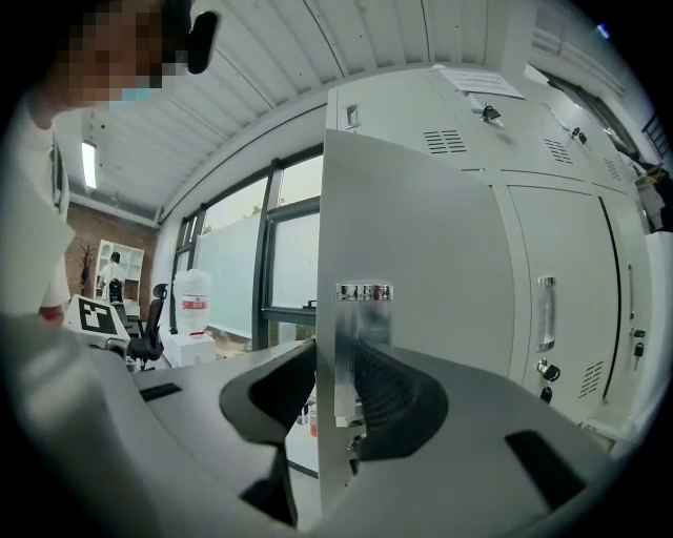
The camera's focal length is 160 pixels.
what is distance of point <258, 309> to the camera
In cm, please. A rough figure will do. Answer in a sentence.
The range from the camera to point <258, 309> is 121 cm.

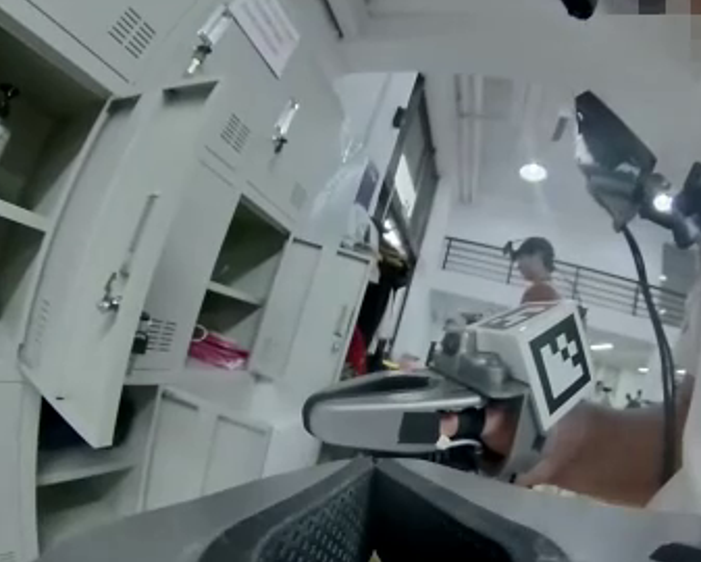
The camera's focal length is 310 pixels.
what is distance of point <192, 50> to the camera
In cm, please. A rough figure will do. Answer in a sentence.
The range from the camera to point <192, 50> is 50 cm.

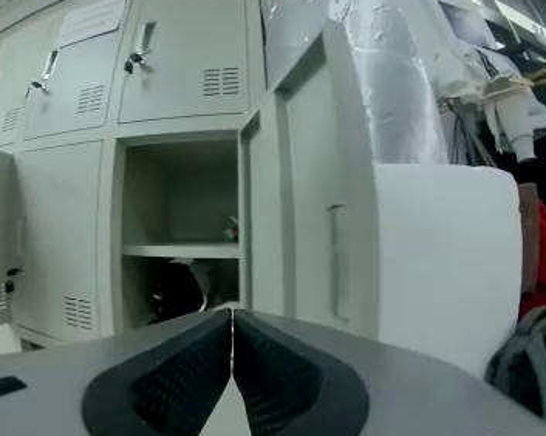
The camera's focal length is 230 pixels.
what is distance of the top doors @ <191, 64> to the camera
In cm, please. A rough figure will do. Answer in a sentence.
The range from the camera to the top doors @ <191, 64> is 39 cm.

